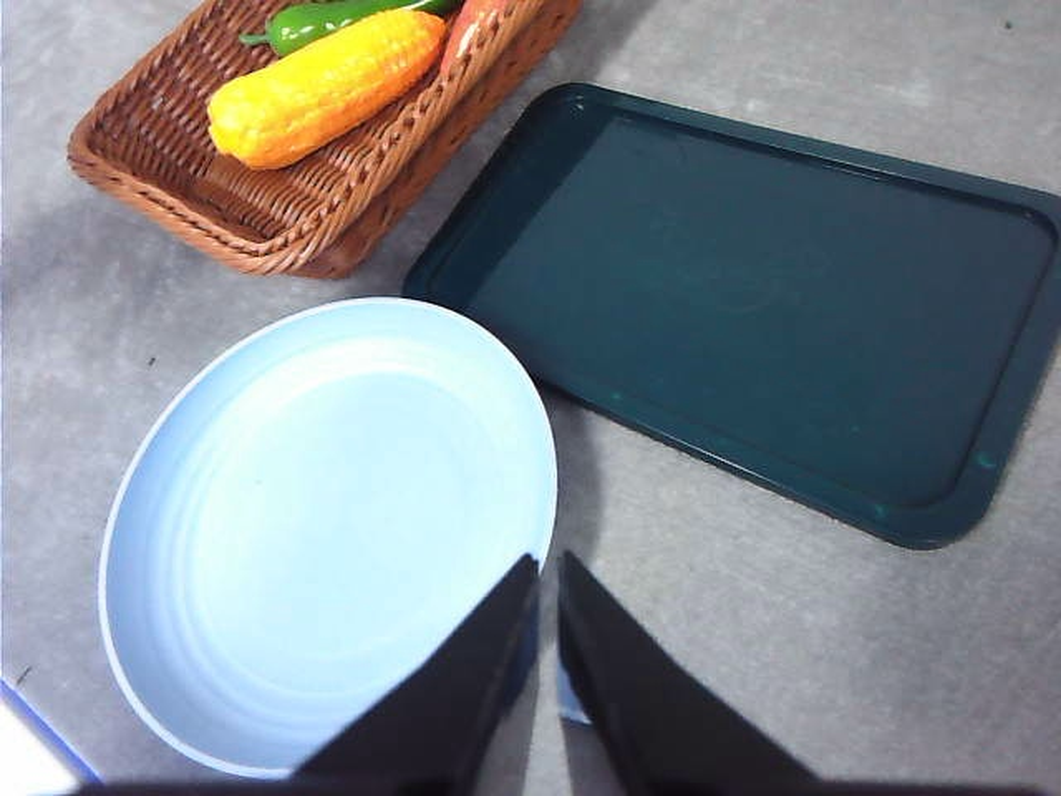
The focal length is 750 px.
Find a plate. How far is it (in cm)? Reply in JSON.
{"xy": [332, 531], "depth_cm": 32.2}
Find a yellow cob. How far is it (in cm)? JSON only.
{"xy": [325, 85], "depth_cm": 38.9}
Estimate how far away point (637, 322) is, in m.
0.328
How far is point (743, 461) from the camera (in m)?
0.286
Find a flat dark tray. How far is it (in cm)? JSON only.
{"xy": [765, 300], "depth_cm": 31.7}
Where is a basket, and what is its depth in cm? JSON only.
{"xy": [247, 208], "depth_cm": 40.7}
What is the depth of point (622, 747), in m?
0.068
